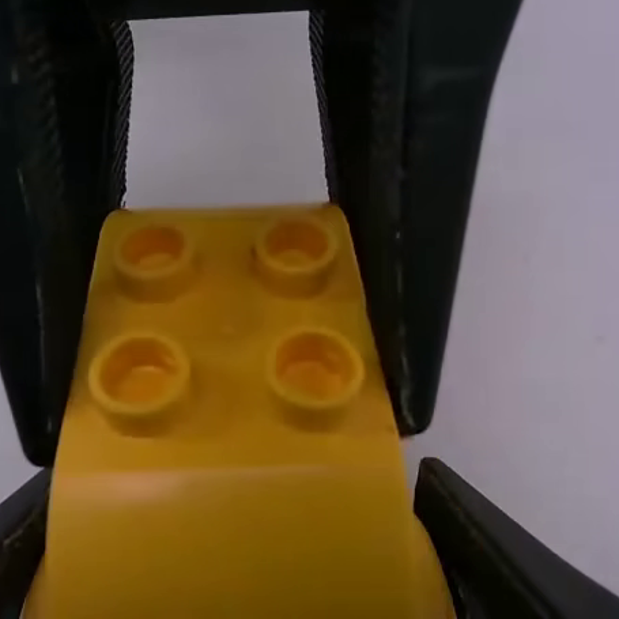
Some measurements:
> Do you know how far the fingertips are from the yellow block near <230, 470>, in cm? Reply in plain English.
Straight-line range from the fingertips to the yellow block: 4.9 centimetres.
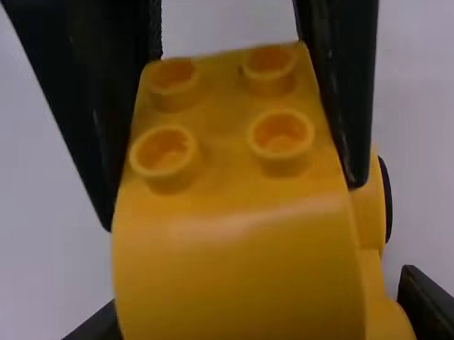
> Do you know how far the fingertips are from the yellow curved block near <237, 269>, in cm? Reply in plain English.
Straight-line range from the fingertips to the yellow curved block near <237, 269>: 5.2 centimetres.
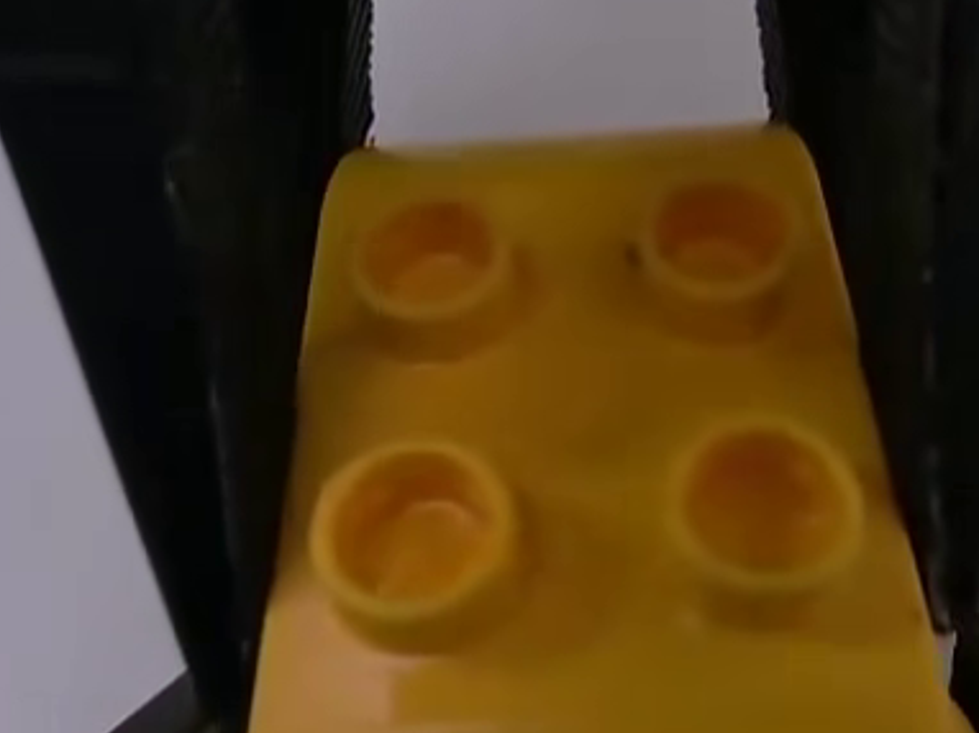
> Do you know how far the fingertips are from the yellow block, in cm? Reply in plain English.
Straight-line range from the fingertips to the yellow block: 4.7 centimetres.
